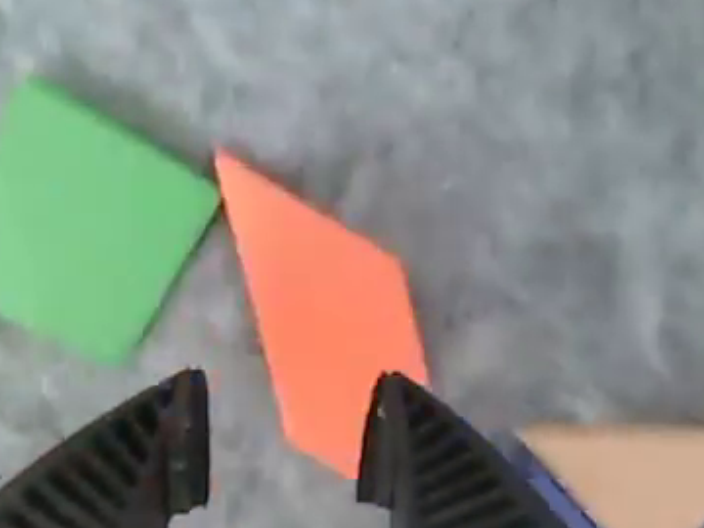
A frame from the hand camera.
### Between the spot at (137,155) and the tan triangle at (648,476), what's closest to the camera? Reply in plain English.
Comparing the spot at (137,155) and the tan triangle at (648,476), the smaller distance from the camera belongs to the spot at (137,155).

### Report the depth value at the green square at (73,218). Roughly is fine. Reply in plain English.
The green square at (73,218) is at a depth of 5 inches.

### Measure the straight-line distance from the spot at (18,12) to the orange parallelogram at (321,304). Roughly is fine. Reply in plain English.
The distance of the spot at (18,12) from the orange parallelogram at (321,304) is about 3 inches.

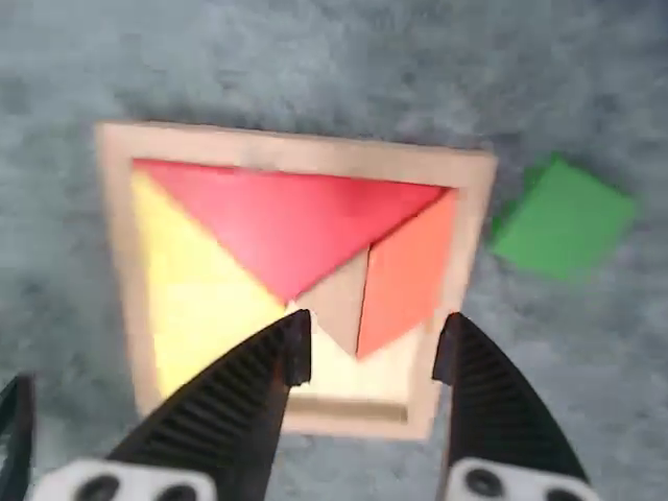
### Report the depth value at the green square at (564,219). Roughly is fine. Reply in plain English.
The green square at (564,219) is at a depth of 6 inches.

### Measure the straight-line distance from the spot at (447,303) to the tray at (293,146). Roughly is fine. Reply in plain English.
The distance of the spot at (447,303) from the tray at (293,146) is about 3 inches.

